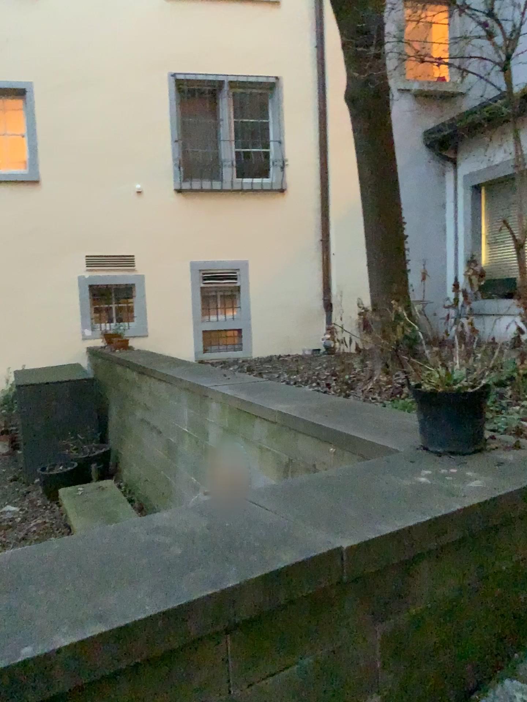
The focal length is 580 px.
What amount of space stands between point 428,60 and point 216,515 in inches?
148

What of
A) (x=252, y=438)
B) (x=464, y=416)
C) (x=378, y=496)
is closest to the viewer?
(x=378, y=496)

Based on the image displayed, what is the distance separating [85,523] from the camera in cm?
463

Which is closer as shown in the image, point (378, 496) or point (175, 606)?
point (175, 606)

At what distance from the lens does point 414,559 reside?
1.45 metres

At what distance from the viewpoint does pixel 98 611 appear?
40.8 inches

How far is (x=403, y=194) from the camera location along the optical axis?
15.2ft

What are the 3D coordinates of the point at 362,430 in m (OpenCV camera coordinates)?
(0.42, 0.37, 2.46)

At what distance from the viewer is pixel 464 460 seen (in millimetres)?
1896

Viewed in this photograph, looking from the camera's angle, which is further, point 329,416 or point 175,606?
point 329,416

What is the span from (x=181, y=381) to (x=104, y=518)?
4.44 ft

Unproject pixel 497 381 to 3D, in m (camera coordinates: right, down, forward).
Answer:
(0.80, 0.13, 1.99)

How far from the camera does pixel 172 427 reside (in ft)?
14.5

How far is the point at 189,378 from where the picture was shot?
13.7 ft

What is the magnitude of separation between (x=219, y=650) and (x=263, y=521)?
344 mm

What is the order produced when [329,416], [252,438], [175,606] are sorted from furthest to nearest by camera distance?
[252,438] > [329,416] > [175,606]

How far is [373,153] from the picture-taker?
4672mm

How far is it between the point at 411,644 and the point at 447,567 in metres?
0.21

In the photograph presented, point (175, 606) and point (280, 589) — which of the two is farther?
point (280, 589)

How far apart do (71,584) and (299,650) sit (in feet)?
1.65

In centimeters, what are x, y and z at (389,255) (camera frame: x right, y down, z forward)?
(104, -72, 477)

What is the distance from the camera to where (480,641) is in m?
1.58

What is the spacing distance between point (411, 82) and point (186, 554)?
386 cm
